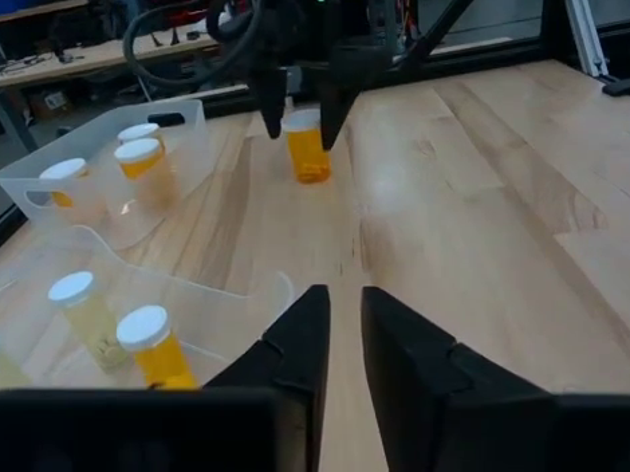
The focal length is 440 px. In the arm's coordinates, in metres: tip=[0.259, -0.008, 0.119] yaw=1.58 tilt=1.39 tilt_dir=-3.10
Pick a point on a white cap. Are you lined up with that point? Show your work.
White cap: pixel (144, 326)
Going straight down, the gripper lands: below the picture
Error right in the picture ≈ -0.108 m
Error up in the picture ≈ 0.081 m
Picture right, in the arm's axes = (cos(yaw), sin(yaw)) = (cos(1.58), sin(1.58)) = (-0.009, 1.000)
Picture up, in the arm's axes = (-sin(yaw), cos(yaw)) = (-1.000, -0.009)
Move = error right × picture right + error up × picture up = -0.108 × (-0.009, 1.000) + 0.081 × (-1.000, -0.009) = (-0.080, -0.109) m
New position = tip + move = (0.259, -0.008) + (-0.080, -0.109) = (0.179, -0.117) m
Length of the move = √((-0.080)² + (-0.109)²) = 0.135 m
Lined up (within 0.02 m)? 0.135 ≥ 0.02, so no
